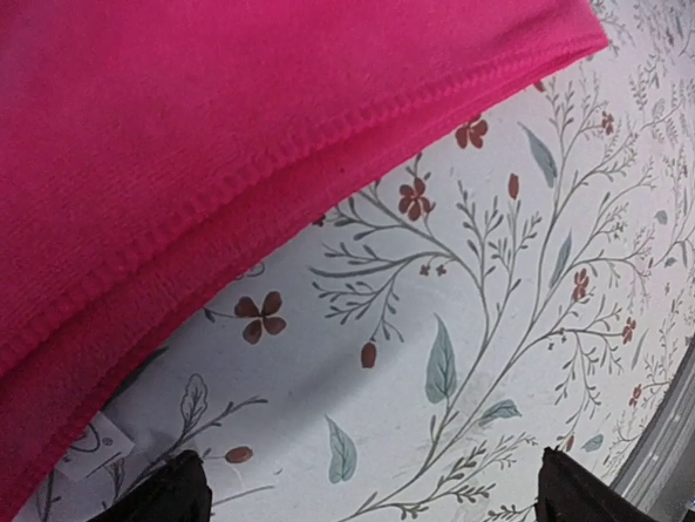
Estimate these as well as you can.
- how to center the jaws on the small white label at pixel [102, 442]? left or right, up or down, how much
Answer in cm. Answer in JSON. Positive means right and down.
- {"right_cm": -7.3, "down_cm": -1.0}
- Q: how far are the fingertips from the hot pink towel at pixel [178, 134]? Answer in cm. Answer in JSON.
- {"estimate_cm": 9.3}
